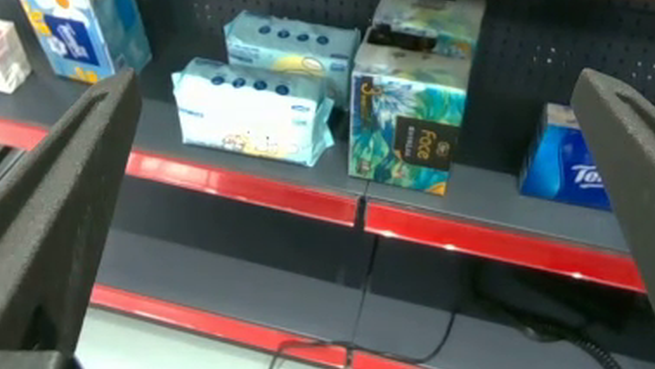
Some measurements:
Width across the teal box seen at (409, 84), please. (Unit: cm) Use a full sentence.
The estimated width of the teal box seen at (409, 84) is 12.6 centimetres.
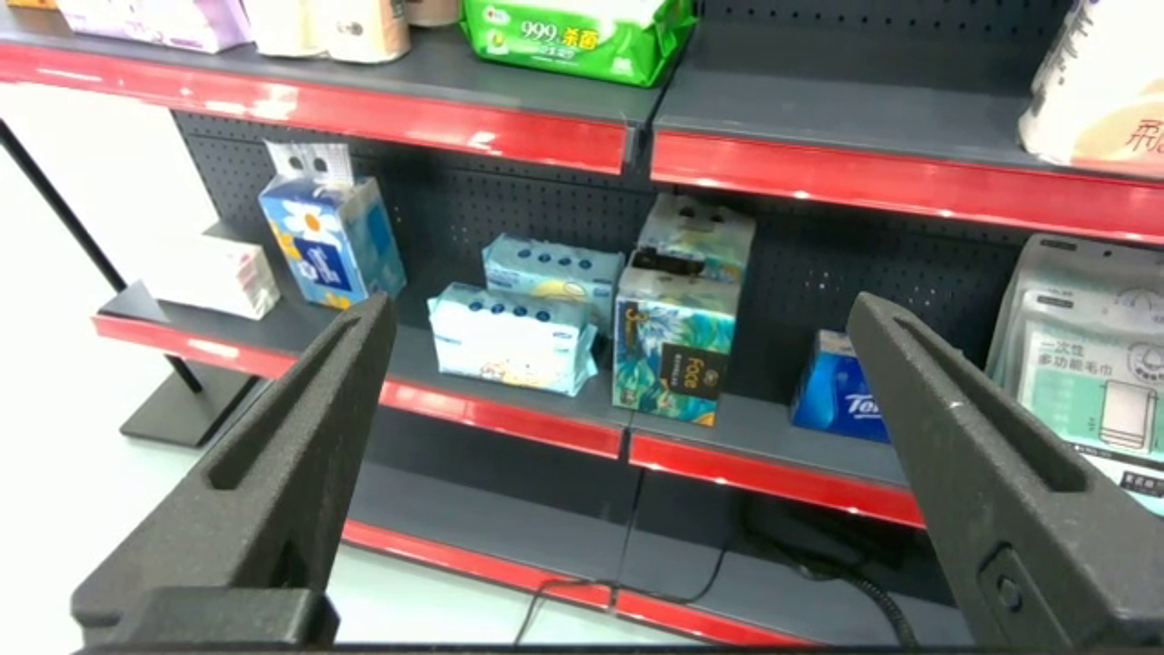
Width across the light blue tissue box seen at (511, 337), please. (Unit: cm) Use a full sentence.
The estimated width of the light blue tissue box seen at (511, 337) is 11.4 centimetres.
